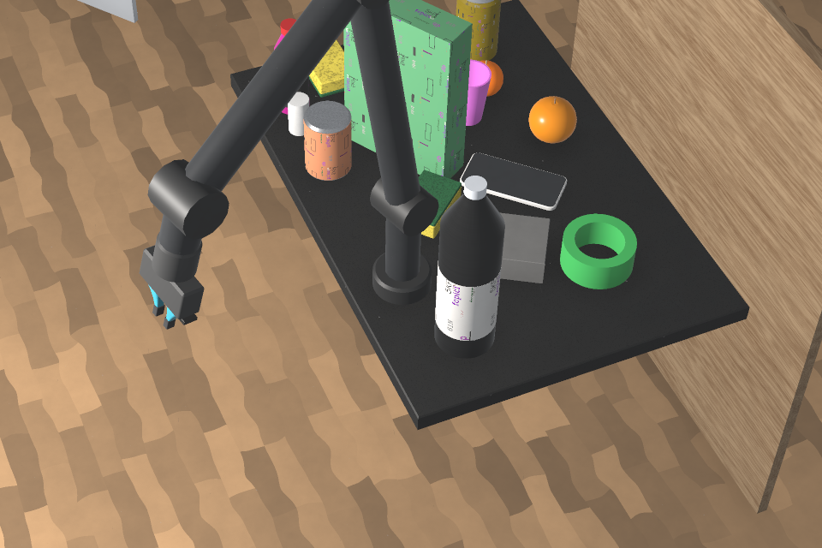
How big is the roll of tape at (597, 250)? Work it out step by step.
Real size ≈ 10.8 cm
Edges: (562, 245), (634, 257)
Apparent size = √((634 - 562)² + (257 - 245)²) = 73 px
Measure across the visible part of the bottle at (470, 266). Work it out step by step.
Real size ≈ 8.6 cm
Edges: (438, 264), (500, 269)
Apparent size = √((500 - 438)² + (269 - 264)²) = 62 px
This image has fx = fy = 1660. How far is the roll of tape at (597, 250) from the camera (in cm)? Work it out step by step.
Depth = focal length × real size / apparent size = 1660 × 10.8 / 73 = 245.6 cm
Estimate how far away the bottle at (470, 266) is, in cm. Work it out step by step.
Depth = focal length × real size / apparent size = 1660 × 8.6 / 62 = 230.3 cm
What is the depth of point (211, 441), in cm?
302.7
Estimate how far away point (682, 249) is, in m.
2.538
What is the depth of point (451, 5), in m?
3.886
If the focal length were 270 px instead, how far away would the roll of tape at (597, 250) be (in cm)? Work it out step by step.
Depth = focal length × real size / apparent size = 270 × 10.8 / 73 = 39.9 cm
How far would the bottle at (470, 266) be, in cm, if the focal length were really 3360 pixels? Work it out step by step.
Depth = focal length × real size / apparent size = 3360 × 8.6 / 62 = 466.1 cm
